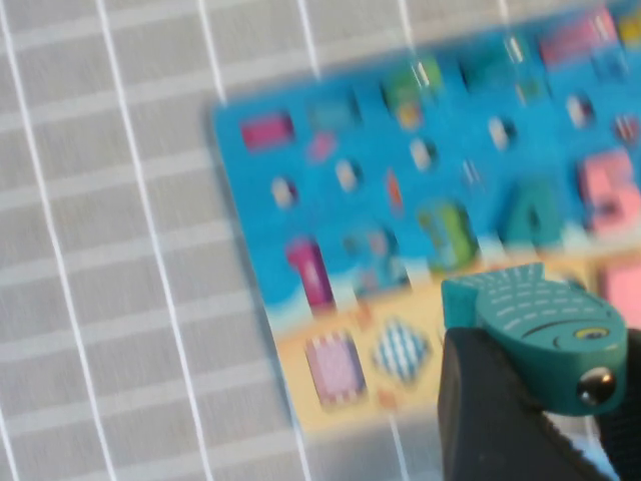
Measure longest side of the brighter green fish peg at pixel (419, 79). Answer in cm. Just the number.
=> 3.0
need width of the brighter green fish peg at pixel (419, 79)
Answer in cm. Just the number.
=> 1.8
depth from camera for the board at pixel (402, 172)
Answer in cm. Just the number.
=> 29.8
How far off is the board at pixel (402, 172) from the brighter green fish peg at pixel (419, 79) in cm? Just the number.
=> 4.6
